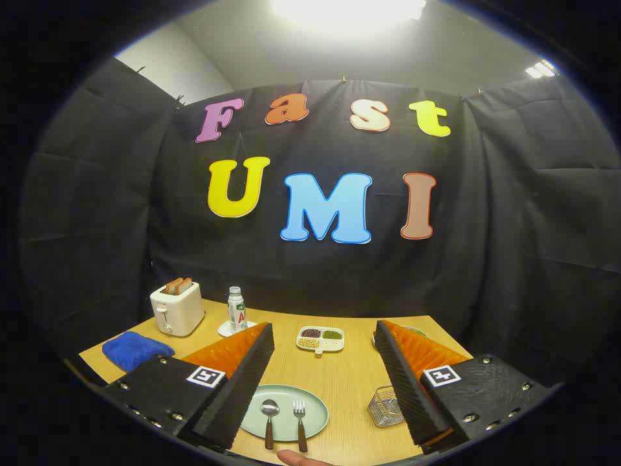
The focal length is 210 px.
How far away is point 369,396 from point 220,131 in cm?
139.7

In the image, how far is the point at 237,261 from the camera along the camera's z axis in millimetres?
917

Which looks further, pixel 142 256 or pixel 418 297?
pixel 142 256

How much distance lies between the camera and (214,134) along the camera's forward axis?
38.03 inches

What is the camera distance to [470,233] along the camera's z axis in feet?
2.447

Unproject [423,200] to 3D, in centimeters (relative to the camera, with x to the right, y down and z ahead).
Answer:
(47.4, -16.4, 79.9)

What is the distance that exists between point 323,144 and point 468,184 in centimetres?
69.9

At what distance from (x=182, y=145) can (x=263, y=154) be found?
58.6 cm

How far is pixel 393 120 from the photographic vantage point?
0.824 meters

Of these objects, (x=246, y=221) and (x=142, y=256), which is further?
(x=142, y=256)

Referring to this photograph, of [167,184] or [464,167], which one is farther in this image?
[167,184]

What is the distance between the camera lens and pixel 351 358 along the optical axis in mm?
524

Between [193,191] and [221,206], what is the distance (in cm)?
21.8

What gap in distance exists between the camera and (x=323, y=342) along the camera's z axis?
1.996ft

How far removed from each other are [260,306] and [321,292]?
0.977 feet

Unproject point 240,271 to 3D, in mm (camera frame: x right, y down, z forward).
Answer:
(-318, 197, 914)

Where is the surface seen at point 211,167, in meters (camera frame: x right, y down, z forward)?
(-0.506, -0.386, 0.955)

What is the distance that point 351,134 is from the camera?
85.2 centimetres

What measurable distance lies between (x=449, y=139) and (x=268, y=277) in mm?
1147

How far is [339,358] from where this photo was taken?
532 millimetres

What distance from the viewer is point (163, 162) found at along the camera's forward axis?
1.016 metres
